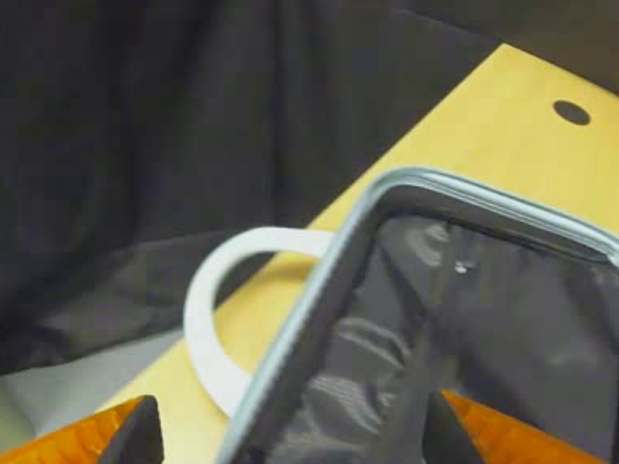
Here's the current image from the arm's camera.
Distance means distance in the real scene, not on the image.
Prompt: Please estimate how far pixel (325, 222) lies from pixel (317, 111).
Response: about 57.5 cm

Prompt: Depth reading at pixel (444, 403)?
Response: about 13.6 cm

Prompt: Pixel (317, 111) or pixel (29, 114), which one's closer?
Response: pixel (29, 114)

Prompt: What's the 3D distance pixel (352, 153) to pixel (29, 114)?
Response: about 60.6 cm

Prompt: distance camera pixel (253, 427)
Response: about 21.6 cm

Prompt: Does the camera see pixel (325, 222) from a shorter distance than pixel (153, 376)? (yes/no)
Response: no

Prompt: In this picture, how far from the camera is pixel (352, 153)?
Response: about 97.2 cm

